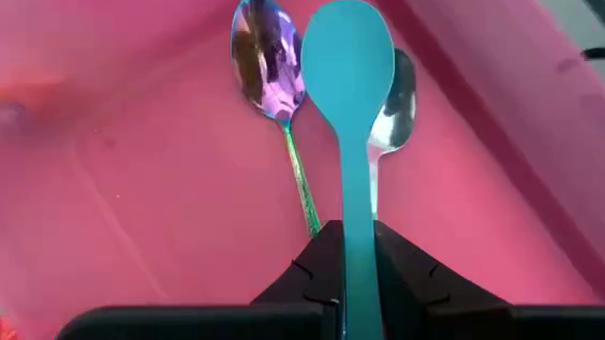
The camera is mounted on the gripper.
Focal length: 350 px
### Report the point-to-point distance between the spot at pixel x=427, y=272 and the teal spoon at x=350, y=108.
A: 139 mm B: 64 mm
B

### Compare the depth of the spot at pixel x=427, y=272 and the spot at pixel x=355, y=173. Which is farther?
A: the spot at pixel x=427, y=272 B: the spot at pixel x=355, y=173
B

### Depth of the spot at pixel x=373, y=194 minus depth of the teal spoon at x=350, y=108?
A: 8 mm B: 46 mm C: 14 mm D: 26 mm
B

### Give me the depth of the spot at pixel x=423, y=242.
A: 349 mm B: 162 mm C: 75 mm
B

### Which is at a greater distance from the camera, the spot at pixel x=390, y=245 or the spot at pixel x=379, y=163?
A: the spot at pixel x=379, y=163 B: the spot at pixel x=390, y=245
A

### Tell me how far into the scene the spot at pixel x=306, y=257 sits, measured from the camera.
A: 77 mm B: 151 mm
A

